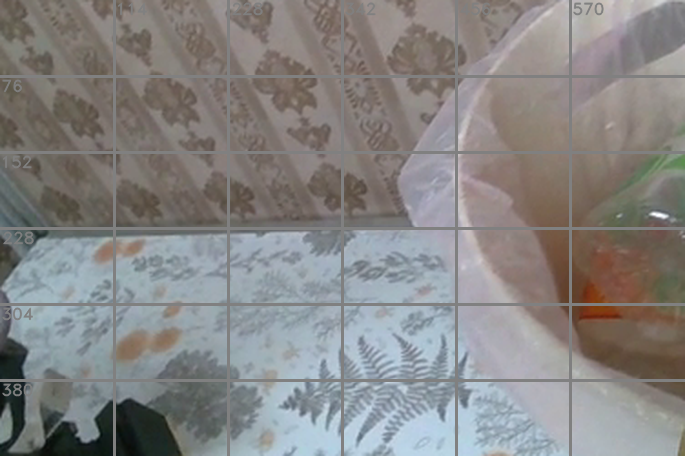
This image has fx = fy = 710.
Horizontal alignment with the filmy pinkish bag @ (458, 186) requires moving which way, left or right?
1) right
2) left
1
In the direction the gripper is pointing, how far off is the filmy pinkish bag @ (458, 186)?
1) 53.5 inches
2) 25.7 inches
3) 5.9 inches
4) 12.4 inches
3
